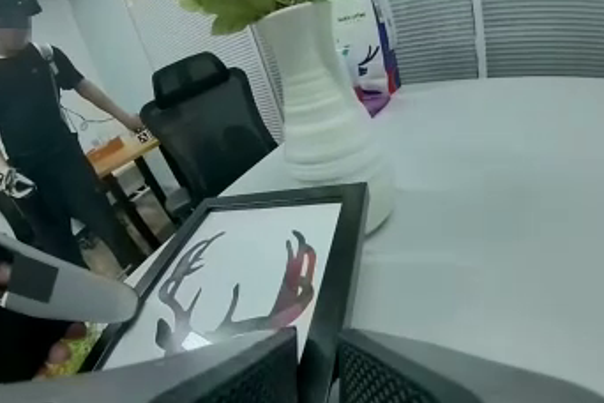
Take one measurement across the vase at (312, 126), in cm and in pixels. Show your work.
Real span ≈ 6.8 cm
Edge pixels: (282, 137), (364, 108)
Span in the image = √((364 - 282)² + (137 - 108)²) = 87 px
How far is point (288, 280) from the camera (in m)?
0.137
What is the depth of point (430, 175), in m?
0.297
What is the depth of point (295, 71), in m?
0.179
